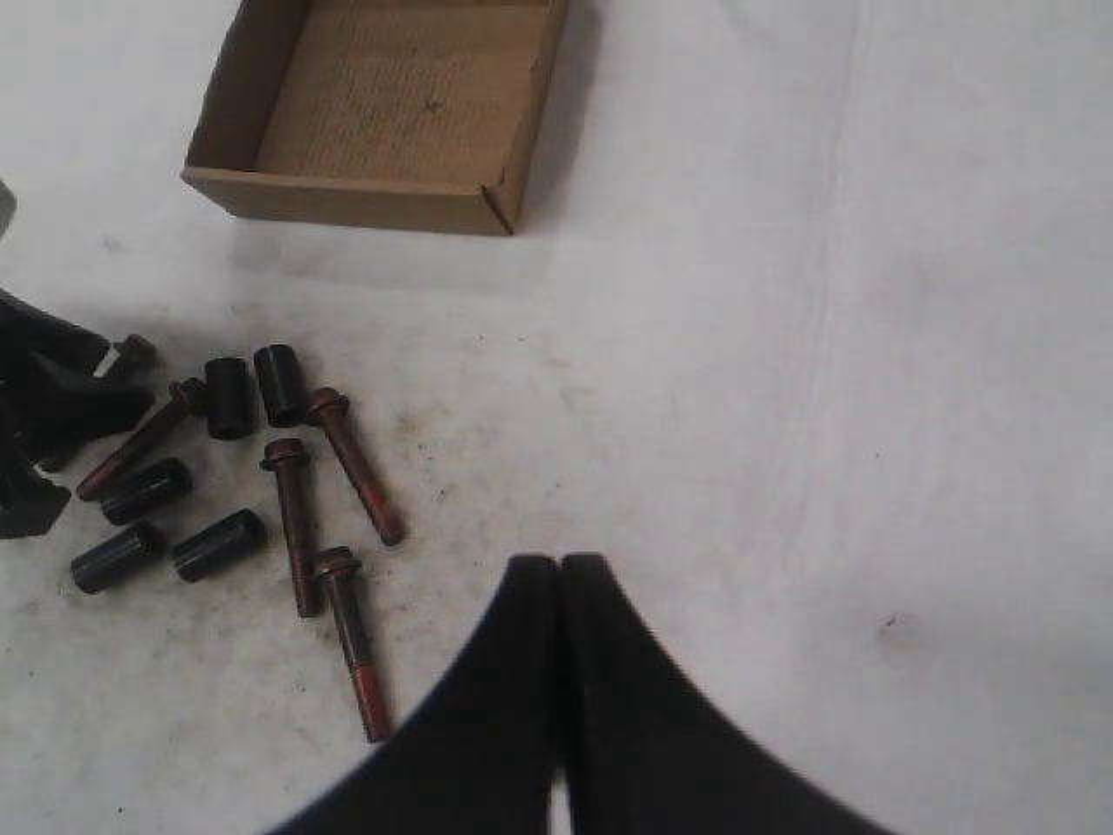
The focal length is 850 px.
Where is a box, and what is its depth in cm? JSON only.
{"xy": [357, 199], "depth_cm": 37.6}
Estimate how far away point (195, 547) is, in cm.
35.4
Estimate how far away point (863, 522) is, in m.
0.310
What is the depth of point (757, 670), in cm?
30.2
